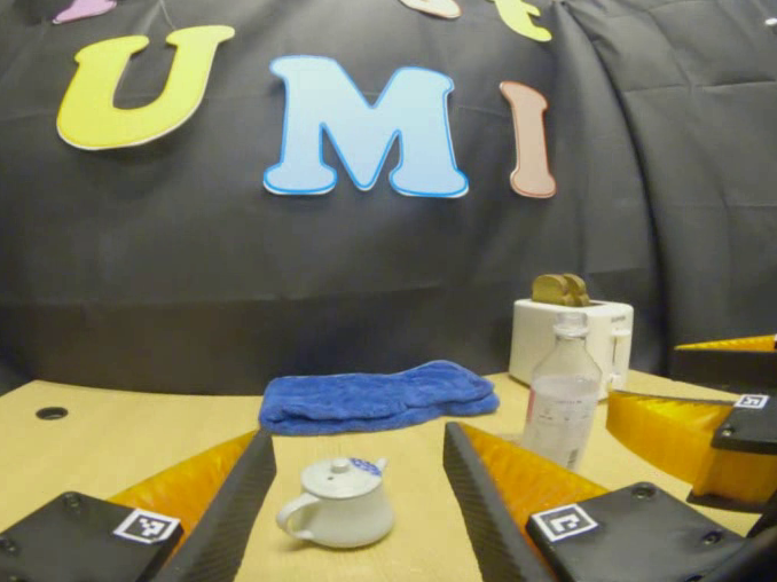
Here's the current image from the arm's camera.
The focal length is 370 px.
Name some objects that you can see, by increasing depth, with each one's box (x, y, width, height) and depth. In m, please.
1. white teapot: [276, 457, 118, 91]; 0.220 m
2. clear plastic bottle: [520, 312, 85, 158]; 0.247 m
3. yellow letter U: [57, 25, 178, 125]; 0.485 m
4. blue towel: [259, 361, 240, 74]; 0.503 m
5. blue letter M: [264, 55, 205, 143]; 0.620 m
6. pink letter I: [500, 81, 57, 117]; 0.727 m

